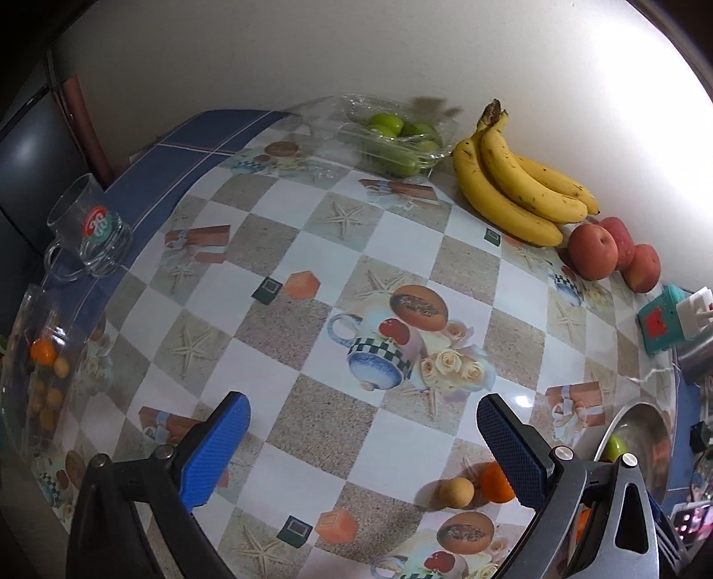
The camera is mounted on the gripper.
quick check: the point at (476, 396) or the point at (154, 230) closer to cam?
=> Comparing the point at (476, 396) and the point at (154, 230), the smaller distance from the camera belongs to the point at (476, 396).
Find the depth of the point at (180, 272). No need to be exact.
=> From the lens, the point at (180, 272) is about 24 centimetres away.
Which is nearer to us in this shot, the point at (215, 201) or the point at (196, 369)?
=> Comparing the point at (215, 201) with the point at (196, 369), the nearer to the camera is the point at (196, 369).
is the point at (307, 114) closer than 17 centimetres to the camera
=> No
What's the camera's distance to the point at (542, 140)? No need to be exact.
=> From the lens, the point at (542, 140) is about 27 centimetres away.
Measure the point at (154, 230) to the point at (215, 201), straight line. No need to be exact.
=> The segment joining the point at (154, 230) and the point at (215, 201) has a length of 9 centimetres.
